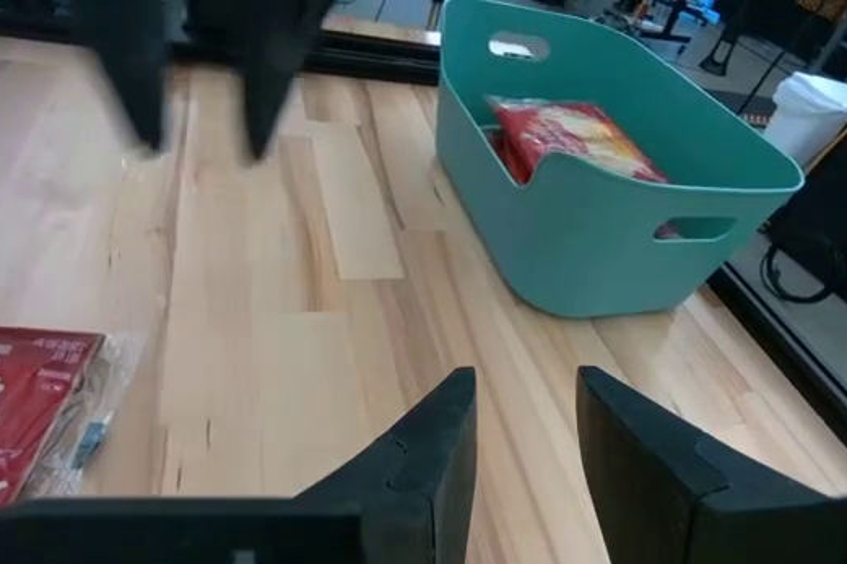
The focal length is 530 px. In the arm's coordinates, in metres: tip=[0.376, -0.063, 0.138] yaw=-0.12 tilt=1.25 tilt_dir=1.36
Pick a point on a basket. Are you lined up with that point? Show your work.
Basket: pixel (592, 244)
Going straight down, the gripper lands: below the picture
Gap right in the picture ~ 0.072 m
Gap up in the picture ~ 0.178 m
Picture right, in the arm's axes = (cos(yaw), sin(yaw)) = (cos(-0.12), sin(-0.12)) = (0.993, -0.120)
Picture up, in the arm's axes = (-sin(yaw), cos(yaw)) = (0.120, 0.993)
Move = gap right * picture right + gap up * picture up = 0.072 * (0.993, -0.120) + 0.178 * (0.120, 0.993) = (0.093, 0.168) m
Target = tip + move = (0.376, -0.063) + (0.093, 0.168) = (0.469, 0.105) m
Distance to move = sqrt(0.093**2 + 0.168**2) = 0.192 m
Lined up (within 0.02 m)? 0.192 >= 0.02, so no
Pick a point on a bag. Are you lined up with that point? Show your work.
Bag: pixel (576, 138)
Going straight down, the gripper lands: below the picture
Gap right in the picture ~ 0.078 m
Gap up in the picture ~ 0.311 m
Picture right, in the arm's axes = (cos(yaw), sin(yaw)) = (cos(-0.12), sin(-0.12)) = (0.993, -0.120)
Picture up, in the arm's axes = (-sin(yaw), cos(yaw)) = (0.120, 0.993)
Move = gap right * picture right + gap up * picture up = 0.078 * (0.993, -0.120) + 0.311 * (0.120, 0.993) = (0.115, 0.299) m
Target = tip + move = (0.376, -0.063) + (0.115, 0.299) = (0.491, 0.236) m
Distance to move = sqrt(0.115**2 + 0.299**2) = 0.320 m
Lined up (within 0.02 m)? 0.320 >= 0.02, so no
